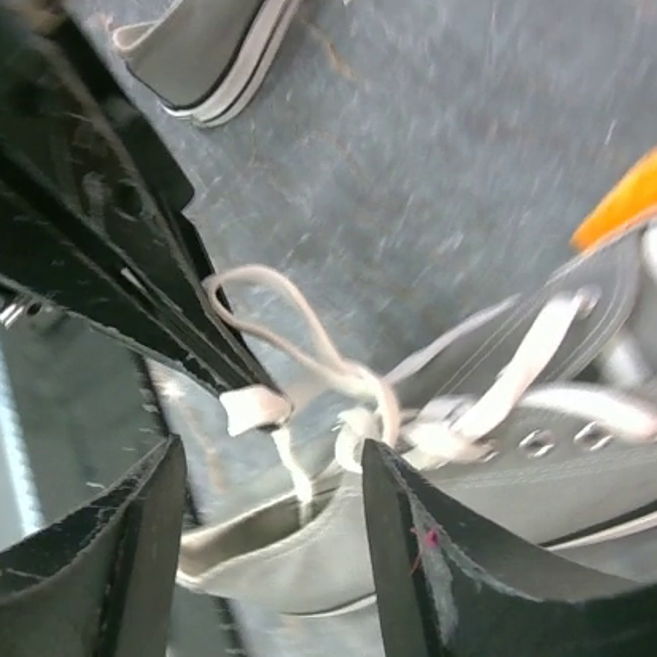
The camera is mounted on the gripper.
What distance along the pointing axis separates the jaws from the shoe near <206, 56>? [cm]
Around 25.6 cm to go.
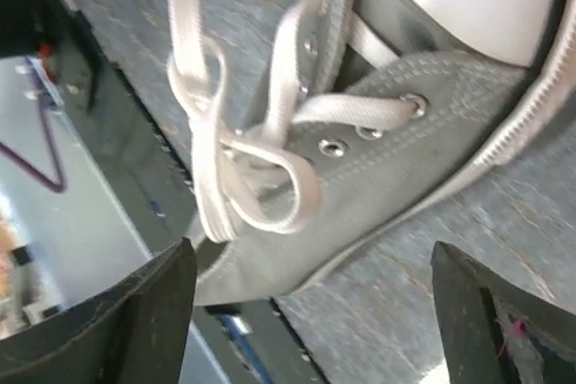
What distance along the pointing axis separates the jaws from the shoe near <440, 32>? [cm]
Around 4.3 cm to go.
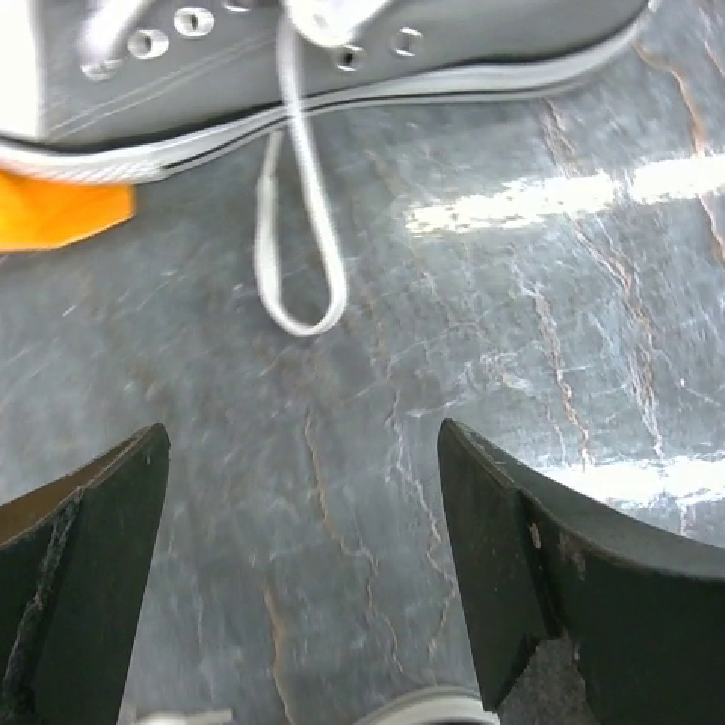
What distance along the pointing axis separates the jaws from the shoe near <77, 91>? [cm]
Around 10.7 cm to go.
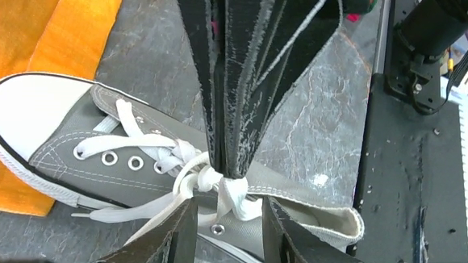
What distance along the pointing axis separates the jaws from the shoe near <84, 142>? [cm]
Around 4.6 cm to go.
